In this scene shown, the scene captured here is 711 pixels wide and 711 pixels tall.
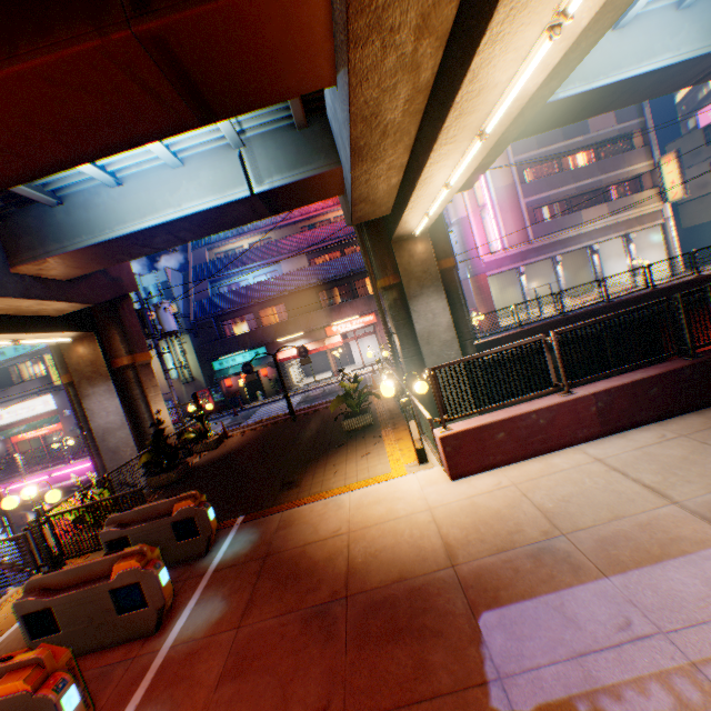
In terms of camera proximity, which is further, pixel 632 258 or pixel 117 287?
pixel 632 258

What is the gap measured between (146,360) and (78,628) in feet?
40.6

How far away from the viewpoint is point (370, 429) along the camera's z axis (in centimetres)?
1172

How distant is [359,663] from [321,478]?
5.24 m

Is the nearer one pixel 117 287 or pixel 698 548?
pixel 698 548

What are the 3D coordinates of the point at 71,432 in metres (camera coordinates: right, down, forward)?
(-22.89, 6.23, 28.67)

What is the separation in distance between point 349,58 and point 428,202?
6.02 metres

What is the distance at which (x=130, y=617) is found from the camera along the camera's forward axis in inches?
203

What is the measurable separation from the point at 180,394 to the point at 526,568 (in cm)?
3101

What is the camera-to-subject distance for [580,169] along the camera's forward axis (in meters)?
26.7

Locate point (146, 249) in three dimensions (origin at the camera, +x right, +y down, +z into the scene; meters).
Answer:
(-6.69, -3.39, 11.36)

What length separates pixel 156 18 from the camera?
4.36 m

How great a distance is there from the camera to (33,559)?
8219 millimetres

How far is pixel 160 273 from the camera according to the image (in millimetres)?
29391

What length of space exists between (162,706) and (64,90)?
7823mm

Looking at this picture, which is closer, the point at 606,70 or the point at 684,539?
the point at 684,539

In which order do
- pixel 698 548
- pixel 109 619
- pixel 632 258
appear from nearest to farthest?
1. pixel 698 548
2. pixel 109 619
3. pixel 632 258

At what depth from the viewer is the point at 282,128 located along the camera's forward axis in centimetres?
963

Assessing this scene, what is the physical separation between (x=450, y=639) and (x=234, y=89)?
8.15m

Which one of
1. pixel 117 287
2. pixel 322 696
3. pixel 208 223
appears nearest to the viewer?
pixel 322 696

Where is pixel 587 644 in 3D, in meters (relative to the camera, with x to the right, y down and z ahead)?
(2.15, 2.69, 3.30)

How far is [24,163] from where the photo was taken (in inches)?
237

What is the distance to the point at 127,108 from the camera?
18.0 ft
